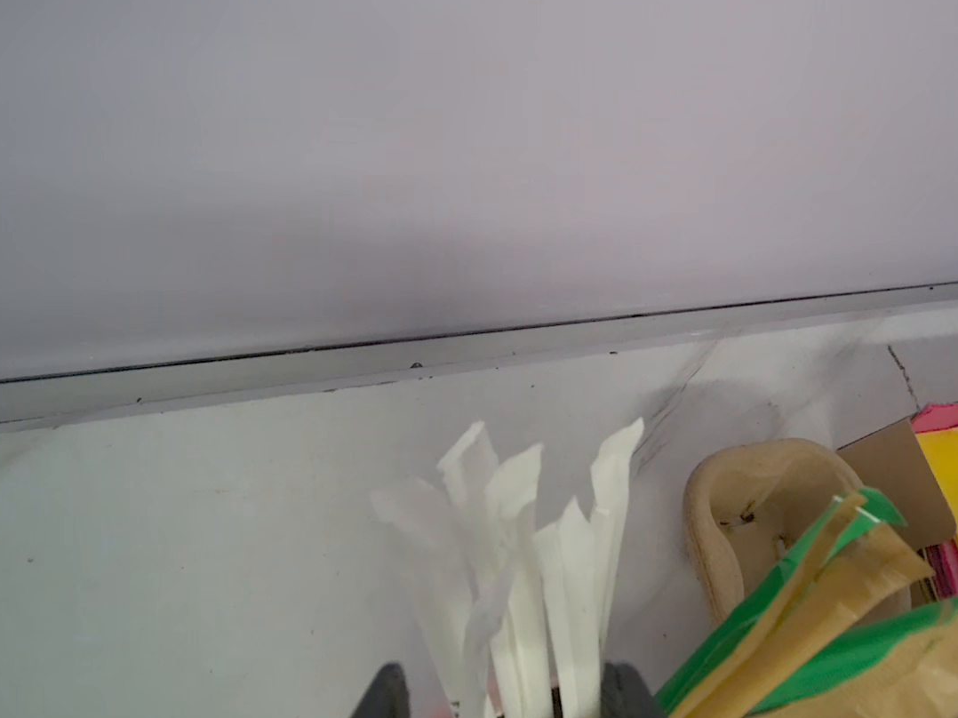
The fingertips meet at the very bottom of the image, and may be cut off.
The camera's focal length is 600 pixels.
Prompt: How far is the empty carrier seen at <764, 498> from the end of the gripper fingers? Write numbers in words.
Response: Twenty-seven centimetres

